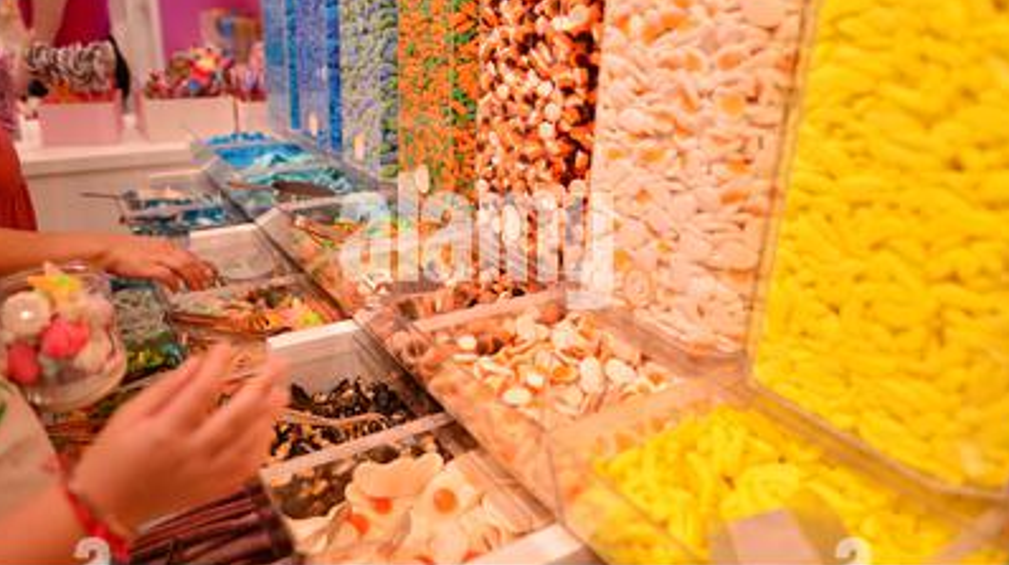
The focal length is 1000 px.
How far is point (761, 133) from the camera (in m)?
0.767
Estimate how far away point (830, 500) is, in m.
0.708
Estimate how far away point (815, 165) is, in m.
0.720
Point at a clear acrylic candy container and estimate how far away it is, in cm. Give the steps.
Location: (59, 335)
Endpoints: (31, 269), (89, 404)
Span in pixels = √((89 − 31)² + (404 − 269)²) = 147 px
True span ≈ 11.0 cm
Depth = focal length × true span ÷ span in pixels = 1000 × 11.0 ÷ 147 = 74.8 cm
